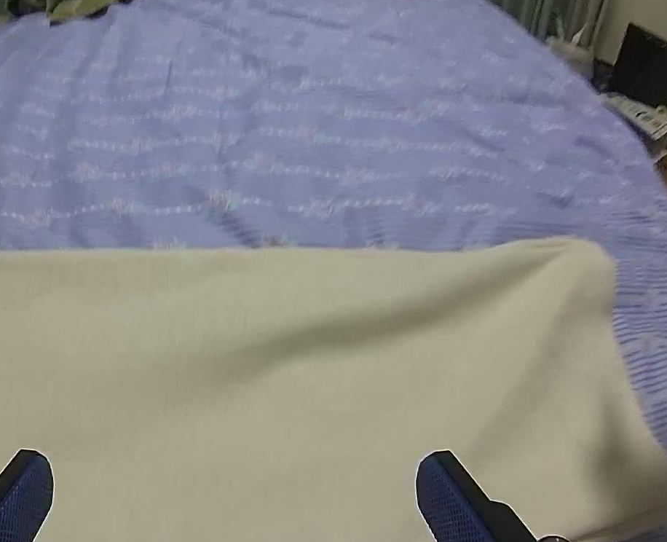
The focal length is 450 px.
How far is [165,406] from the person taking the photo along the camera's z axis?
24.7cm

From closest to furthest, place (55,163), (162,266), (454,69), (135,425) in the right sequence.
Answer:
(135,425)
(162,266)
(55,163)
(454,69)

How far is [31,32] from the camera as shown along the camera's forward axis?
74.1 centimetres

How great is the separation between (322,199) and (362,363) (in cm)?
15.9

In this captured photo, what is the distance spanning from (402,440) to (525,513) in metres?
0.10

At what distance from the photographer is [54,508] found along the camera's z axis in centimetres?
19.3

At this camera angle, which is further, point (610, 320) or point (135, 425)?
point (610, 320)

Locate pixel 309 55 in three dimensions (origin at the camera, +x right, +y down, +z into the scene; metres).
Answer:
(-0.021, -0.303, 0.581)

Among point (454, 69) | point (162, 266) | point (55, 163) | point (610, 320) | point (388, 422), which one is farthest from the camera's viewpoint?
point (454, 69)

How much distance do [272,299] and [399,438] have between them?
0.12 m

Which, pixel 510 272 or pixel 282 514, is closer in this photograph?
pixel 282 514

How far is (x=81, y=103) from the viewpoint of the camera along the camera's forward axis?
0.47 meters

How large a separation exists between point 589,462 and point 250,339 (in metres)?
0.26

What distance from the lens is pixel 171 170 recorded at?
1.281 feet

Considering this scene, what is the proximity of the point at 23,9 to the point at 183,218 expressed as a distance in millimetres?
1089

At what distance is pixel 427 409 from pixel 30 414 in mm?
257

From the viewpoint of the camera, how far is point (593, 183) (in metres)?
0.50

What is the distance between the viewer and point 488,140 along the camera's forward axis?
1.617 feet

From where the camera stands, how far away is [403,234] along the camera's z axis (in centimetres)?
37.2

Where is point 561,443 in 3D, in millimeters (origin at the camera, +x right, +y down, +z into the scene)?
(165, 110, 267)

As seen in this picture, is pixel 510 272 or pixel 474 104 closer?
pixel 510 272

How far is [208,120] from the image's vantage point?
446 mm

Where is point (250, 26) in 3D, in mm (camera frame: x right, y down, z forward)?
(-115, -410, 658)
